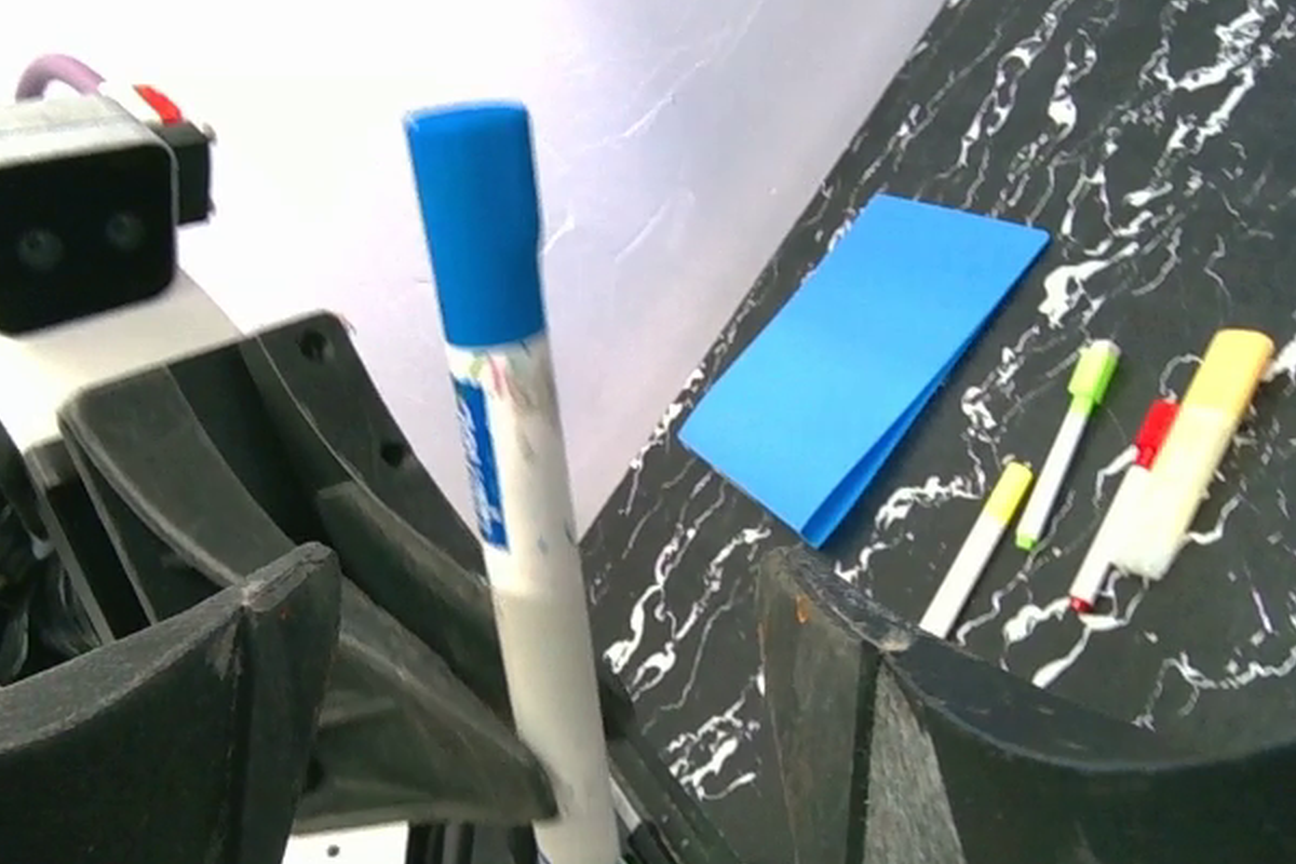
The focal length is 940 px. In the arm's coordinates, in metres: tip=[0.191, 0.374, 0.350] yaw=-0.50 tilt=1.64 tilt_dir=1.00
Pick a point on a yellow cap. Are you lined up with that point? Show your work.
Yellow cap: at (1236, 355)
Spot straight below the gripper: (544, 567)
Offset right in the image ≈ 0.104 m
Offset up in the image ≈ 0.223 m
Image right, in the arm's axes = (cos(yaw), sin(yaw)) = (cos(-0.50), sin(-0.50)) = (0.878, -0.479)
Image up, in the arm's axes = (-sin(yaw), cos(yaw)) = (0.479, 0.878)
Move = offset right × image right + offset up × image up = 0.104 × (0.878, -0.479) + 0.223 × (0.479, 0.878) = (0.198, 0.146) m
New position = tip + move = (0.191, 0.374) + (0.198, 0.146) = (0.389, 0.520) m
Length of the move = √(0.198² + 0.146²) = 0.246 m
Lined up (within 0.02 m)? 0.246 ≥ 0.02, so no
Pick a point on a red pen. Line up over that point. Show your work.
Red pen: at (1161, 415)
Spot straight below the gripper: (544, 567)
Offset right in the image ≈ 0.065 m
Offset up in the image ≈ 0.218 m
Image right, in the arm's axes = (cos(yaw), sin(yaw)) = (cos(-0.50), sin(-0.50)) = (0.878, -0.479)
Image up, in the arm's axes = (-sin(yaw), cos(yaw)) = (0.479, 0.878)
Move = offset right × image right + offset up × image up = 0.065 × (0.878, -0.479) + 0.218 × (0.479, 0.878) = (0.161, 0.160) m
New position = tip + move = (0.191, 0.374) + (0.161, 0.160) = (0.352, 0.534) m
Length of the move = √(0.161² + 0.160²) = 0.227 m
Lined up before moving (within 0.02 m)? 0.227 ≥ 0.02, so no
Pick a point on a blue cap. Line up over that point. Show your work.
Blue cap: at (467, 139)
Spot straight below the gripper: (544, 567)
Offset right in the image ≈ 0.042 m (measured in the arm's xy plane; from this camera angle, the point appears left of the landing spot)
Offset up in the image ≈ 0.015 m
Image right, in the arm's axes = (cos(yaw), sin(yaw)) = (cos(-0.50), sin(-0.50)) = (0.878, -0.479)
Image up, in the arm's axes = (-sin(yaw), cos(yaw)) = (0.479, 0.878)
Move = offset right × image right + offset up × image up = 0.042 × (0.878, -0.479) + 0.015 × (0.479, 0.878) = (0.044, -0.007) m
New position = tip + move = (0.191, 0.374) + (0.044, -0.007) = (0.235, 0.367) m
Length of the move = √(0.044² + (-0.007)²) = 0.045 m
Lined up before moving (within 0.02 m)? 0.045 ≥ 0.02, so no
